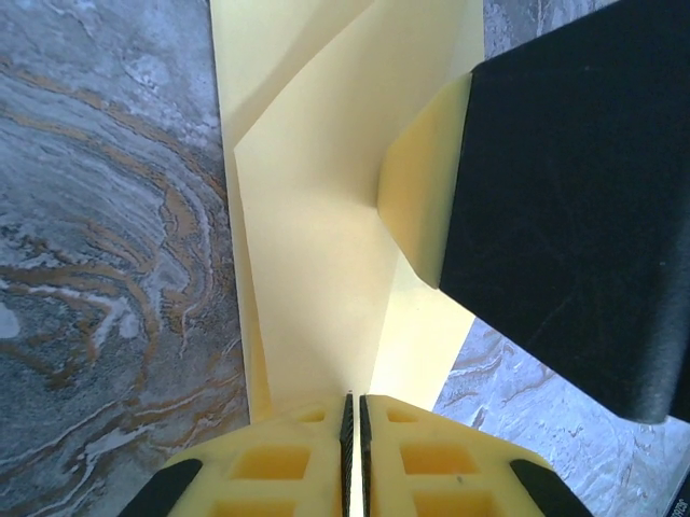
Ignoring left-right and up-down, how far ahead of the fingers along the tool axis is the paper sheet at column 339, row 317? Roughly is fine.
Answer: 0.02 m
